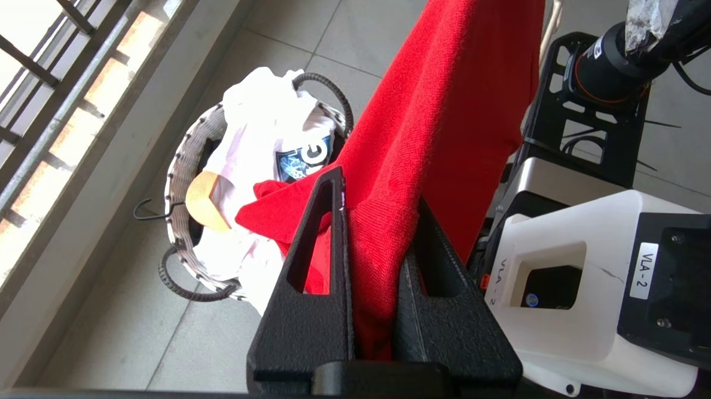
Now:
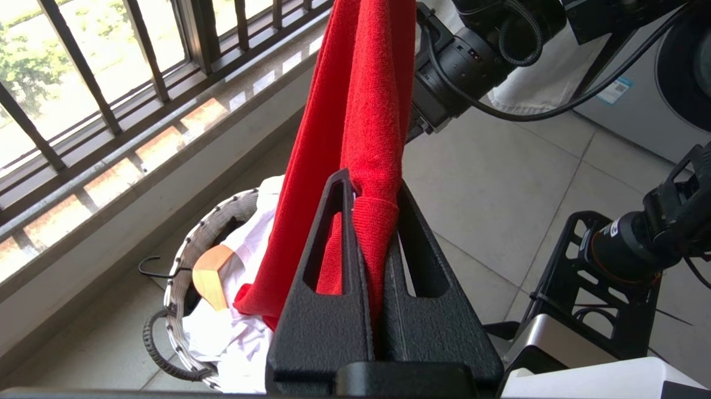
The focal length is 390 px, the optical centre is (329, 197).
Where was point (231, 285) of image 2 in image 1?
[227, 206]
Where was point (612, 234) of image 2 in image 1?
[596, 55]
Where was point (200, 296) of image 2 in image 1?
[201, 225]
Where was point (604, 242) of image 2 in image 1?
[588, 66]
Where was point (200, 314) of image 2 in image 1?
[207, 240]
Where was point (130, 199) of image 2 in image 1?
[101, 148]
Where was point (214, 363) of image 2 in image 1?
[235, 278]
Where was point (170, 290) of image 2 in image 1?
[172, 227]
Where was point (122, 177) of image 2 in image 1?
[82, 128]
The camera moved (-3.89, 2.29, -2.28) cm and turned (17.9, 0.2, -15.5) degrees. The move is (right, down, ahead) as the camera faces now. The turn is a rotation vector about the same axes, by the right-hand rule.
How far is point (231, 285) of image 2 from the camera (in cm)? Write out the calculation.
In image 1: (227, 206)
Lens distortion: small
Corrected for the turn = (227, 206) rotated by (-17.9, -0.2, 15.5) degrees = (205, 301)
Shift in x = 205 - 231 = -26 px
Pixels from centre = 205 - 329 = -124 px
Depth = (focal length * move right - pixels from centre * move ahead) / shift = (390 * (-3.89) - (-124) * (-2.28)) / (-26) = (-1517.1 - 282.72) / (-26) = -1799.82 / (-26) = 69.2 cm
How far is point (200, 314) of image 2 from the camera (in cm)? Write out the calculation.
In image 1: (207, 240)
Lens distortion: small
Corrected for the turn = (207, 240) rotated by (-17.9, -0.2, 15.5) degrees = (172, 332)
Shift in x = 172 - 200 = -28 px
Pixels from centre = 172 - 329 = -157 px
Depth = (focal length * move right - pixels from centre * move ahead) / shift = (390 * (-3.89) - (-157) * (-2.28)) / (-28) = (-1517.1 - 357.96) / (-28) = -1875.06 / (-28) = 67.0 cm
